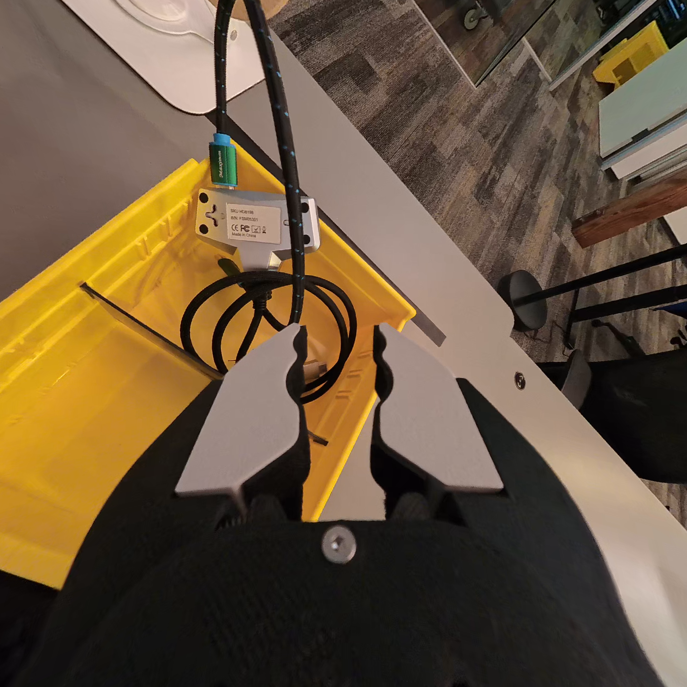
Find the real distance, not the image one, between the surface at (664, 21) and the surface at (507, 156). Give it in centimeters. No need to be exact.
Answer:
I'd say 360cm.
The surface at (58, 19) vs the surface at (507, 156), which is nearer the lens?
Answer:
The surface at (58, 19).
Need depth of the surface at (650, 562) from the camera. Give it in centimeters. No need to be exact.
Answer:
Depth: 66cm.
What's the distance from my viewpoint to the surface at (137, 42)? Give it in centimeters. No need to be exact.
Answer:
It's about 29cm away.
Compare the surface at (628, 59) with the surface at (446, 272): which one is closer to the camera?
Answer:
The surface at (446, 272) is the nearer one.
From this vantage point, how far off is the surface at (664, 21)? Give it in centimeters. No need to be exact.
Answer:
It's roughly 329cm from the lens.
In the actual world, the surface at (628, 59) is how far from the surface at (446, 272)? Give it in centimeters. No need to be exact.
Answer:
~503cm
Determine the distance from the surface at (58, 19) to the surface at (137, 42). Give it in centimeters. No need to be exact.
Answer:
roughly 6cm
